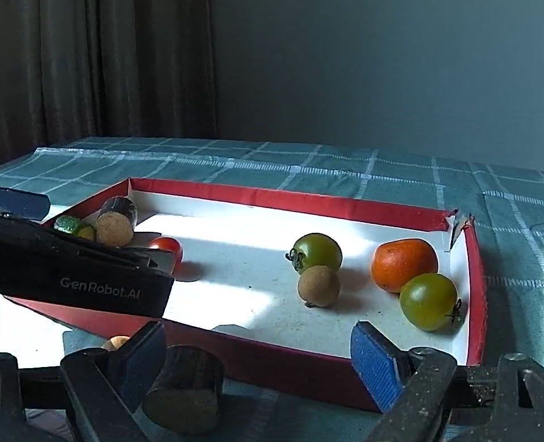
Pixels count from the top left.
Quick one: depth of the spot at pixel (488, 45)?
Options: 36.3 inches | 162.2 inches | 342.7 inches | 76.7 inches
36.3 inches
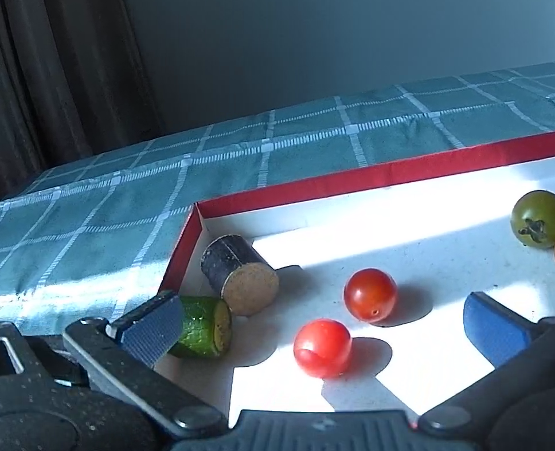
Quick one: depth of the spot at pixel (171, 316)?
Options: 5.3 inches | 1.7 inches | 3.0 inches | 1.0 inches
5.3 inches
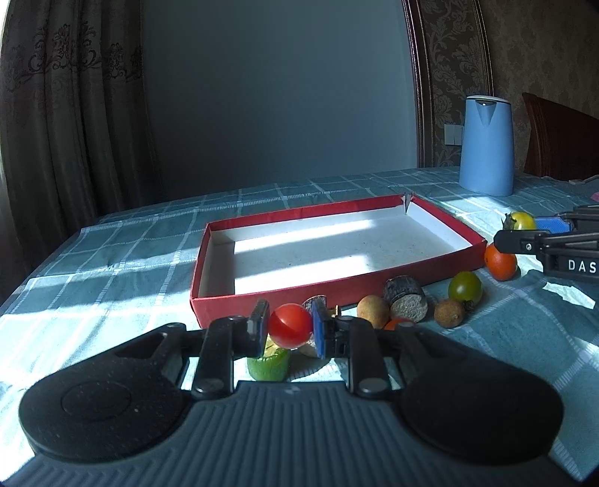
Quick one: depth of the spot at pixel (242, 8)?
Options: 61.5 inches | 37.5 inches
37.5 inches
